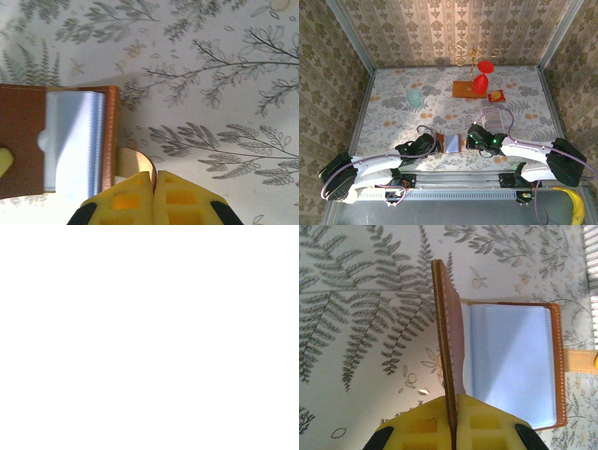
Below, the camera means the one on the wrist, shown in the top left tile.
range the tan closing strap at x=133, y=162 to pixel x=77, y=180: 5.1 cm.
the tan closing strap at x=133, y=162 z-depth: 12.5 cm.
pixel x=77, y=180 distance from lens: 14.0 cm.
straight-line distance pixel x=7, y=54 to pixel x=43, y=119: 11.6 cm.
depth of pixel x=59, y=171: 15.9 cm.
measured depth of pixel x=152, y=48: 13.5 cm.
